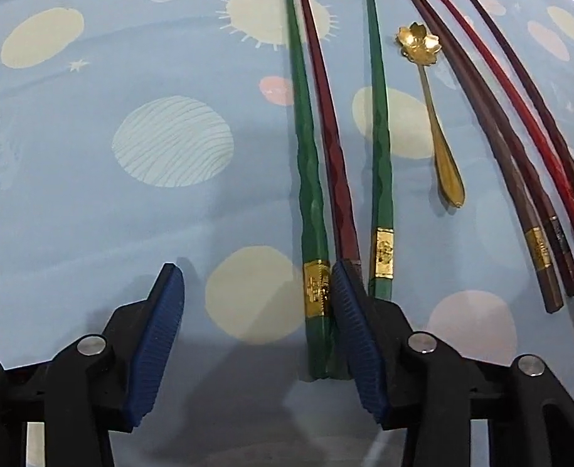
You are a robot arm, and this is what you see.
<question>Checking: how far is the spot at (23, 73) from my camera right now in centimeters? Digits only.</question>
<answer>15.0</answer>
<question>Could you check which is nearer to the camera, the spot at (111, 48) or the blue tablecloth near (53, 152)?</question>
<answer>blue tablecloth near (53, 152)</answer>
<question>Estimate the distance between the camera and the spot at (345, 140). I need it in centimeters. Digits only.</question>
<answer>16.4</answer>
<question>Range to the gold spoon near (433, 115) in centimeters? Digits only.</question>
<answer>18.0</answer>
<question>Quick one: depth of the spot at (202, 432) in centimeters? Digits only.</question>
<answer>11.0</answer>
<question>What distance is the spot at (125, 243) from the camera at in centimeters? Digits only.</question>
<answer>12.9</answer>
